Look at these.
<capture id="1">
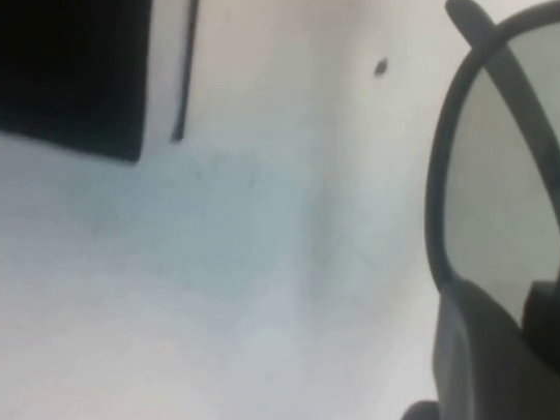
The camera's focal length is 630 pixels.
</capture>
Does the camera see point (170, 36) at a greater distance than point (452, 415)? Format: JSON {"result": true}
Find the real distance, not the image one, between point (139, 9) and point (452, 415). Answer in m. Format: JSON {"result_m": 0.114}
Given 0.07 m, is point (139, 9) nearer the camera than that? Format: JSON {"result": false}
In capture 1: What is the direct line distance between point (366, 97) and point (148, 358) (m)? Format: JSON {"result_m": 0.110}
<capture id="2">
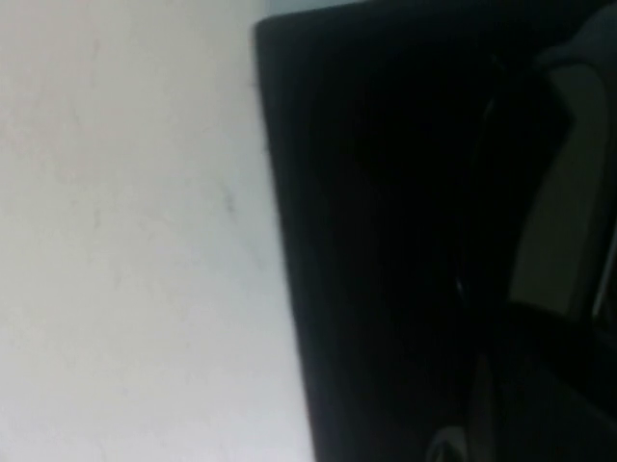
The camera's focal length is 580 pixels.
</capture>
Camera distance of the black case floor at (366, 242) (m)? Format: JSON {"result_m": 0.186}
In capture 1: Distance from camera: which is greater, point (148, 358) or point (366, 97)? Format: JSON {"result": "point (148, 358)"}
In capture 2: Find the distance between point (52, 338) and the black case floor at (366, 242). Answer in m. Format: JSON {"result_m": 0.111}
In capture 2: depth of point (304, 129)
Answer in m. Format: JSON {"result_m": 0.182}
